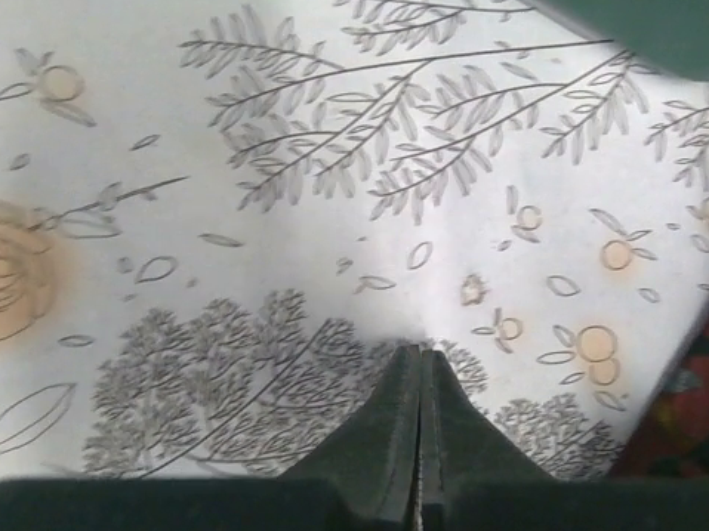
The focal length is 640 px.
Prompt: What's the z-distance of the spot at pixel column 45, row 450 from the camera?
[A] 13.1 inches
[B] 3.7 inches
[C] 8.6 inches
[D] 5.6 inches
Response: D

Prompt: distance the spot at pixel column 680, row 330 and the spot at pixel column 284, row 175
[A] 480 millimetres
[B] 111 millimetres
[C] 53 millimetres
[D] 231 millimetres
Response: B

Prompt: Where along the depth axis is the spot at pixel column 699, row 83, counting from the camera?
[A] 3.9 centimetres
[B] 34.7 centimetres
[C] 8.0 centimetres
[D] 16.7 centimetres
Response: D

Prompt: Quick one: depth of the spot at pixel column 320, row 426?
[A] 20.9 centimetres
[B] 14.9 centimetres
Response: B

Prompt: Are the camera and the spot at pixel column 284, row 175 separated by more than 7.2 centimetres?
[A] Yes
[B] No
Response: A

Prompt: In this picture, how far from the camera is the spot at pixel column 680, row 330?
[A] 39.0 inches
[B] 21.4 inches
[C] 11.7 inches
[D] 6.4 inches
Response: D

